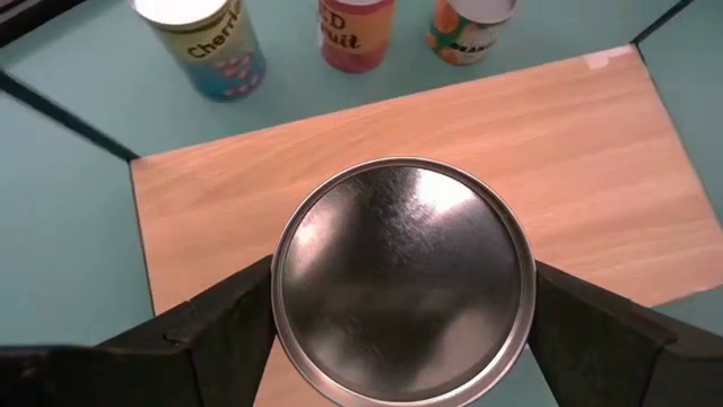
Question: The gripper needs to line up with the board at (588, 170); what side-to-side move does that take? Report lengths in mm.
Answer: Right by 156 mm.

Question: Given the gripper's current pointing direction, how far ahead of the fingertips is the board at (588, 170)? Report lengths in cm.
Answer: 16.9 cm.

